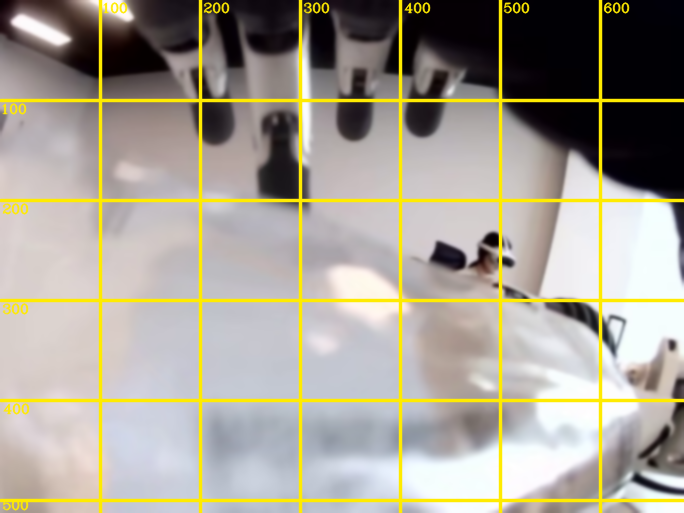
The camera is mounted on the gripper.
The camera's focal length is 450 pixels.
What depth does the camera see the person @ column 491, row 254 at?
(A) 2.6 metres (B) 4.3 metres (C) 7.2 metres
A
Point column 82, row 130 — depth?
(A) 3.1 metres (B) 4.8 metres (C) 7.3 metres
B
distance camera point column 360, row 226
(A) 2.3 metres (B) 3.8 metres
B
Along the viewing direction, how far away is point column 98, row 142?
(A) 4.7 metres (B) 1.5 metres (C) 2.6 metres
A
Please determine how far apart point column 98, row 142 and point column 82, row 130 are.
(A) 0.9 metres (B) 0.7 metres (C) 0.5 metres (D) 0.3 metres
C
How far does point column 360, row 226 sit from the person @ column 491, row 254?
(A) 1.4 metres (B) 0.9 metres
A
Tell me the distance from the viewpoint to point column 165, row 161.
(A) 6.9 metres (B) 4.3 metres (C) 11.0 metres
B
